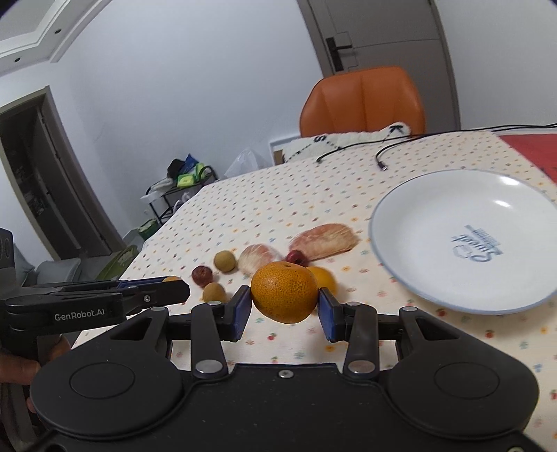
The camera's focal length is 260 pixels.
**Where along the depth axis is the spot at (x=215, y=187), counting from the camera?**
about 61.4 centimetres

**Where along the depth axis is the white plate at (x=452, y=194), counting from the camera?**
about 25.6 centimetres

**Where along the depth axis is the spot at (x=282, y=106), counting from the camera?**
about 164.0 centimetres

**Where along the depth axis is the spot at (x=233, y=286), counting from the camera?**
about 28.6 centimetres

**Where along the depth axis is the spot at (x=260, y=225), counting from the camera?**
about 38.3 centimetres

